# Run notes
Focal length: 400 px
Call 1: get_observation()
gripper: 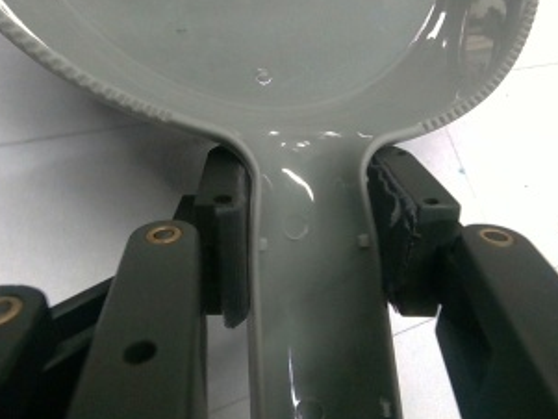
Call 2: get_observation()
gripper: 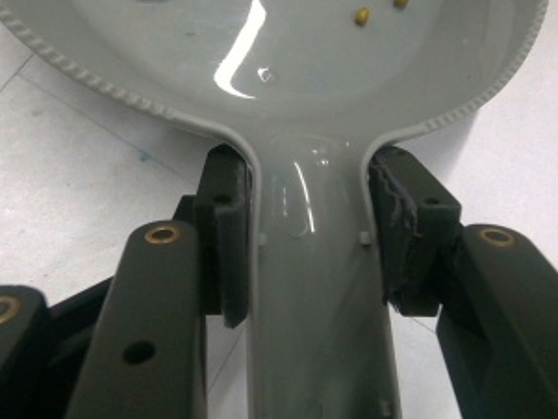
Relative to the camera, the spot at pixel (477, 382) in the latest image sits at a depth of 6.6 cm.
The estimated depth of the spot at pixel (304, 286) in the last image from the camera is 8.8 cm.
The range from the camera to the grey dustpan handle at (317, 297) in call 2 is 8.7 cm.
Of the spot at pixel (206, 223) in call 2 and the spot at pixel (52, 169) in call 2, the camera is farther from the spot at pixel (52, 169) in call 2.
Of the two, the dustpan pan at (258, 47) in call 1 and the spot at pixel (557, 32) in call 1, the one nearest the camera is the dustpan pan at (258, 47) in call 1.
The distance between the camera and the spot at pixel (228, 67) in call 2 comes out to 11.8 cm.
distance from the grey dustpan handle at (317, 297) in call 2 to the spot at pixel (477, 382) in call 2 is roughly 3.4 cm
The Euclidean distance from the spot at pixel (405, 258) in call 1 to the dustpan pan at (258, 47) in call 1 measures 8.2 cm.
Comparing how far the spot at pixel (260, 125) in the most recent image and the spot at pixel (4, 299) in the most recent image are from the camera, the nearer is the spot at pixel (4, 299) in the most recent image.
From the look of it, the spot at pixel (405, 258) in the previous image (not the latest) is 8.4 cm from the camera.
